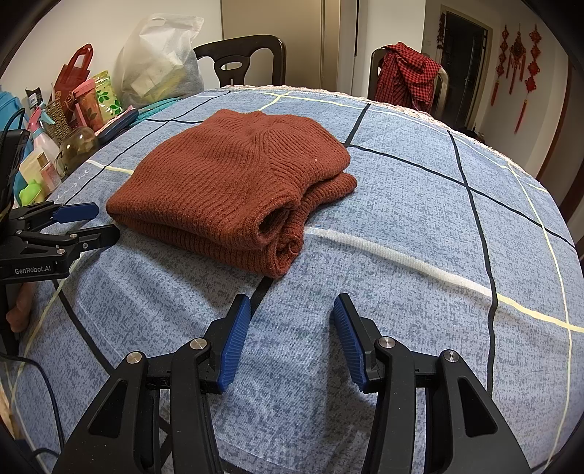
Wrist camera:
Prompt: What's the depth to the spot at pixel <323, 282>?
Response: 0.133 metres.

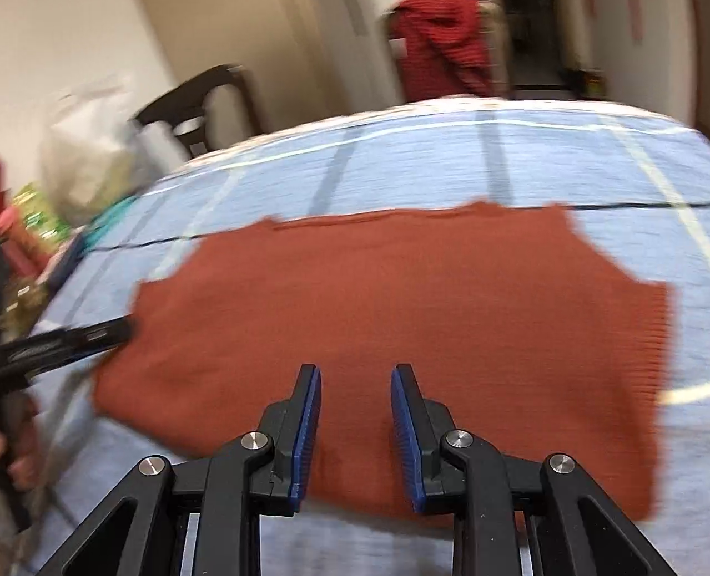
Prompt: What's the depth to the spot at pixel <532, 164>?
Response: 0.266 metres.

